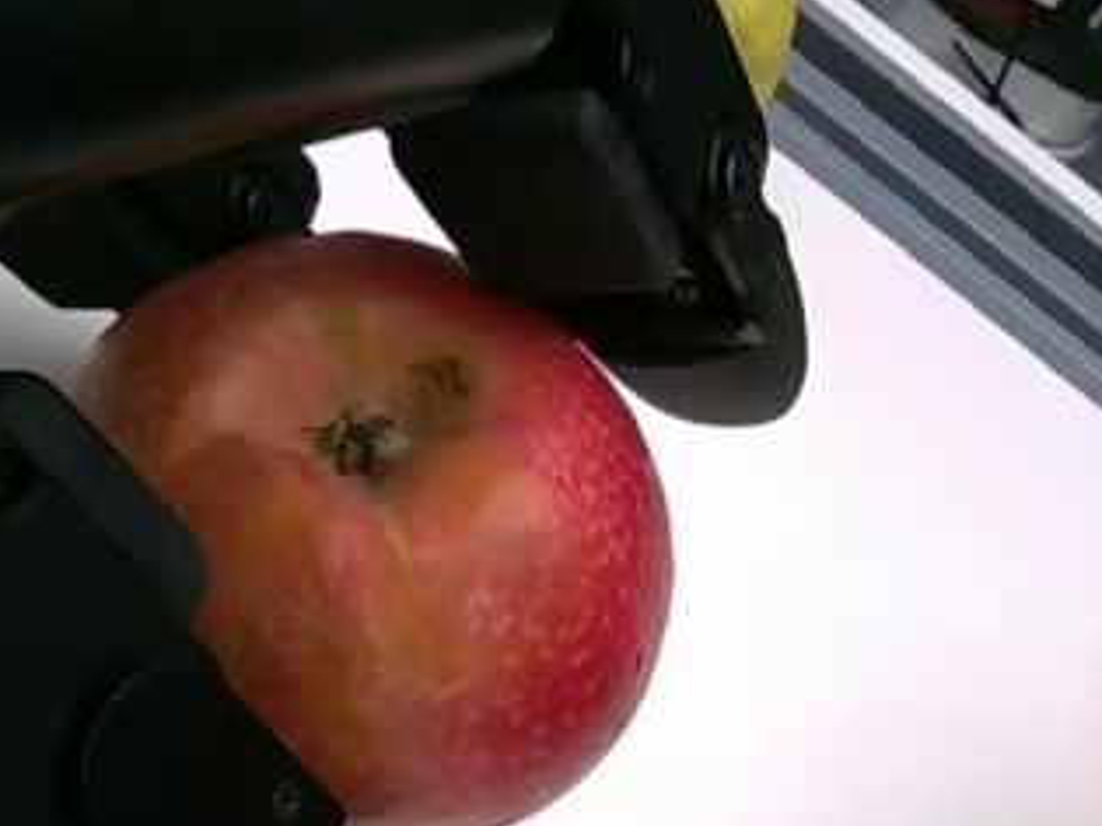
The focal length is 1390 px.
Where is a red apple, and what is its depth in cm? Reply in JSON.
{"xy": [404, 512], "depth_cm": 12.6}
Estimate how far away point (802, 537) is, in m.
0.26
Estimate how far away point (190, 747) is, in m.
0.10
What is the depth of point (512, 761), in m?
0.13
